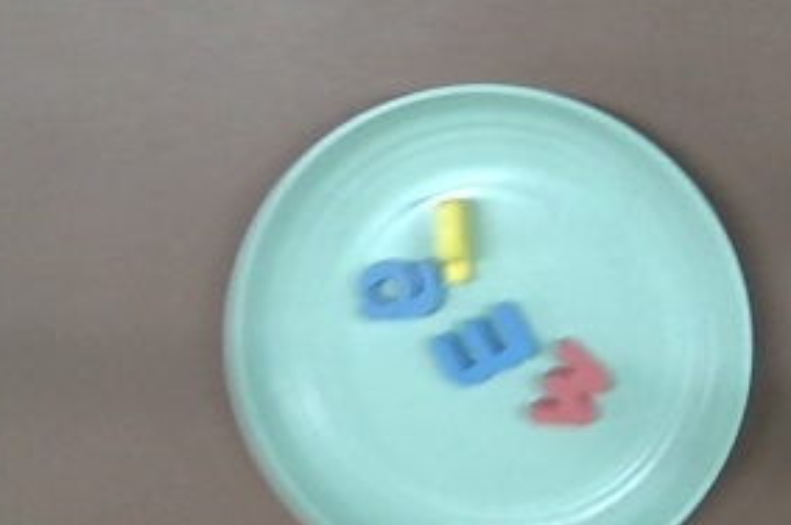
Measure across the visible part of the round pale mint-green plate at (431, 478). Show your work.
Real size: about 20.1 cm
Edges: (225, 343), (750, 343)
Size in the image = 750 - 225 = 525 px
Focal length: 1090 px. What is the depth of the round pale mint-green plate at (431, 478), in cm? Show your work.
Distance = focal length * real size / size in the image = 1090 * 20.1 / 525 = 41.7 cm
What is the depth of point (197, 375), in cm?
45.9
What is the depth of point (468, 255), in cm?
42.5
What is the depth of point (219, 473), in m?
0.465
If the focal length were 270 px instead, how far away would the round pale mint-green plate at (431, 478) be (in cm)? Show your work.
Distance = focal length * real size / size in the image = 270 * 20.1 / 525 = 10.3 cm
